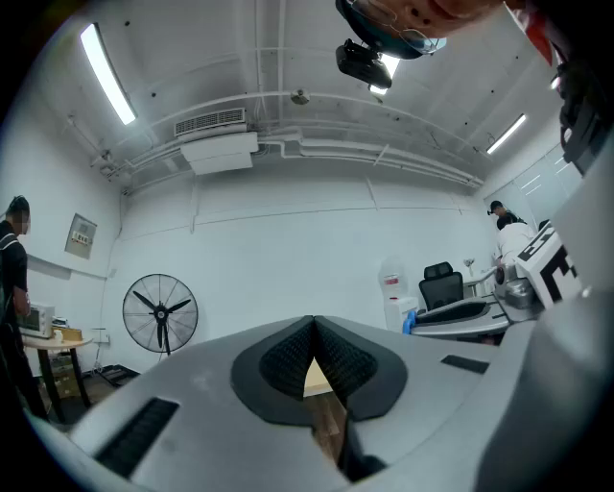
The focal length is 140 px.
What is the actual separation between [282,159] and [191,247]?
180.4cm

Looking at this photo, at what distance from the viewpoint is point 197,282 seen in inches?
53.78

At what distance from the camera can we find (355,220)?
1.861 metres

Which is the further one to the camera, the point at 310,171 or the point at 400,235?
the point at 310,171

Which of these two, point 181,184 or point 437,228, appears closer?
point 181,184

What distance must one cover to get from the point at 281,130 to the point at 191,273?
1.988m

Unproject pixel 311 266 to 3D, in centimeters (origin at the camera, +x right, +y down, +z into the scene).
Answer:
(1.6, 23.5, 159.5)

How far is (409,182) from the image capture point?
232.9 cm

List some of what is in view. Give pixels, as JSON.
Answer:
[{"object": "fan", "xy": [160, 312]}]

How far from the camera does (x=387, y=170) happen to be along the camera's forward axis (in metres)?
2.330

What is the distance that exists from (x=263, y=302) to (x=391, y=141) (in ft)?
9.914

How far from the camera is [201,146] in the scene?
48.72 inches

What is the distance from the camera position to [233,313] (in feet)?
4.364

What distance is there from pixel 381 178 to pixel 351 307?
6.960 ft

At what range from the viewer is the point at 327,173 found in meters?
2.082

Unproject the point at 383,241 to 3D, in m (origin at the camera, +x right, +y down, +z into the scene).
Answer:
(0.980, -0.052, 1.816)

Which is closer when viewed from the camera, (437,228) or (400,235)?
(400,235)

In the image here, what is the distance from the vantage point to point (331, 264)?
5.348ft
